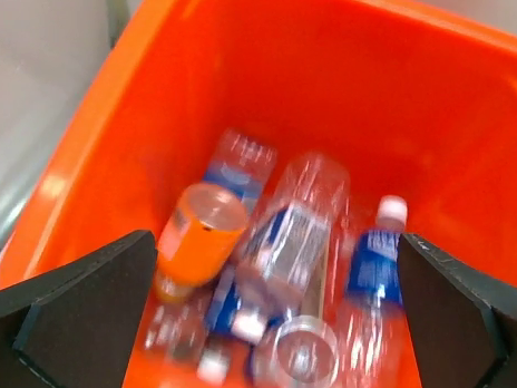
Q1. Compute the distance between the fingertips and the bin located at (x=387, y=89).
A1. 0.255 m

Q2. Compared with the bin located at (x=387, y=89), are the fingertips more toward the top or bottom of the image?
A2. bottom

